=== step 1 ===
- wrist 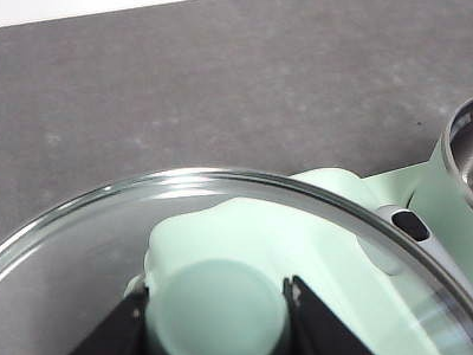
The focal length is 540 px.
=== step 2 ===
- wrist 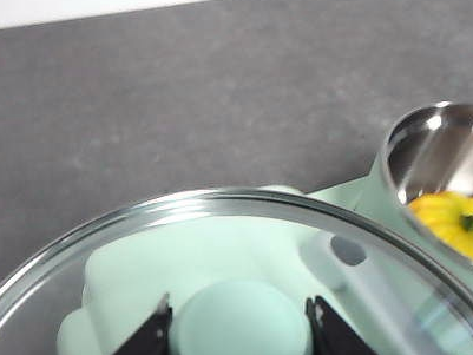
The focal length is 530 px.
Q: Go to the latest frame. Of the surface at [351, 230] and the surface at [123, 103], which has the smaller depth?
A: surface at [351, 230]
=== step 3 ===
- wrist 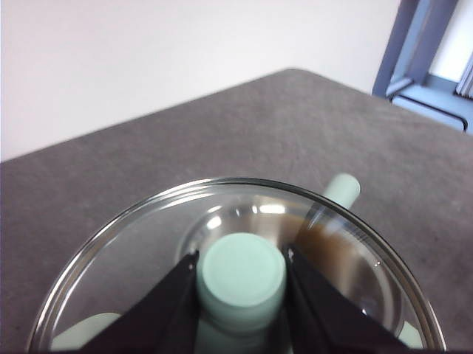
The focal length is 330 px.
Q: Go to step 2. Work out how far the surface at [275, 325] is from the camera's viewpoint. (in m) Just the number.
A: 0.107
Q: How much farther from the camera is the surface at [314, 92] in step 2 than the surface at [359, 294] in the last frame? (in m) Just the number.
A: 0.449
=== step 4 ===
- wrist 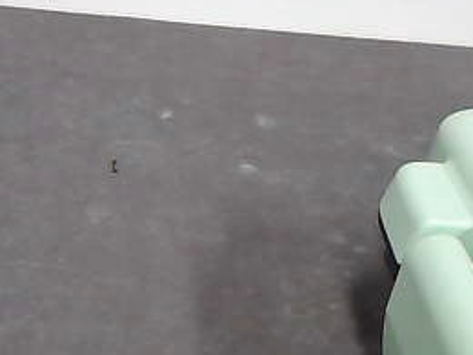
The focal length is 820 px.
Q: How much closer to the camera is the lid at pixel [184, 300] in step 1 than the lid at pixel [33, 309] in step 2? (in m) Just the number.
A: 0.054
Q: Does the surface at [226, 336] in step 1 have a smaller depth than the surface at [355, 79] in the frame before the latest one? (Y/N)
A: Y.
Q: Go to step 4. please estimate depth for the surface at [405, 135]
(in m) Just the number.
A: 0.542
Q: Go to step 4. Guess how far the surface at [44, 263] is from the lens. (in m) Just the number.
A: 0.364
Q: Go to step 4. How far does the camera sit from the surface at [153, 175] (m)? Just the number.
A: 0.452
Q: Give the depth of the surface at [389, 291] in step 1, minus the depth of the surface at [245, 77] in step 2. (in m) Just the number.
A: -0.435
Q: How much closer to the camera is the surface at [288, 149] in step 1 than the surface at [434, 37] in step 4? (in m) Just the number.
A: 0.204
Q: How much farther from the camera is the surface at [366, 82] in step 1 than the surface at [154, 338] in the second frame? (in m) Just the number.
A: 0.507
